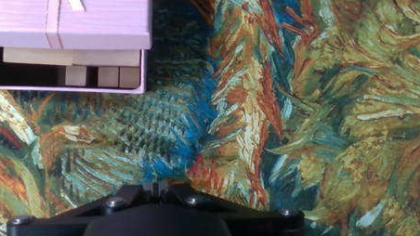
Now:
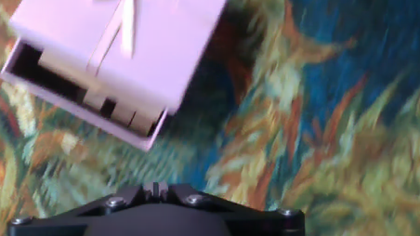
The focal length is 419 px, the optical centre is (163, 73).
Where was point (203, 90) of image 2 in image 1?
[174, 28]
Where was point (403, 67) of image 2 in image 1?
out of view
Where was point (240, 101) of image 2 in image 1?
[212, 23]
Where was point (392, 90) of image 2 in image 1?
out of view
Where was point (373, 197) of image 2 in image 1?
[373, 54]
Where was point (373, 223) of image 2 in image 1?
[384, 78]
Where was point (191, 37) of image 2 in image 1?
out of view
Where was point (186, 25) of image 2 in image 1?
out of view
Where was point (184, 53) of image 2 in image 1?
out of view
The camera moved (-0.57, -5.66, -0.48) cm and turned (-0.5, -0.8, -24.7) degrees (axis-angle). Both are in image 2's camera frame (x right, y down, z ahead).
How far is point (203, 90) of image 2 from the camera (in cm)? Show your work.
Match in image 1: (174, 28)
Lens distortion: small
With the camera's turn undone = (174, 28) rotated by (0.5, 0.8, 24.7) degrees = (198, 34)
Parallax in y = 34 − 90 = -56 px
Pixels from centre = 34 − 73 = -39 px
Depth = (focal length × move down − pixels from centre × move ahead) ÷ parallax = (419 × (-5.66) − (-39) × (-0.48)) ÷ (-56) = (-2371.54 − 18.72) ÷ (-56) = -2390.26 ÷ (-56) = 42.7 cm
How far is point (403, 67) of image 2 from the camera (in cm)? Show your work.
Match in image 1: out of view, so can't triangulate
Depth ≈ 42.6 cm
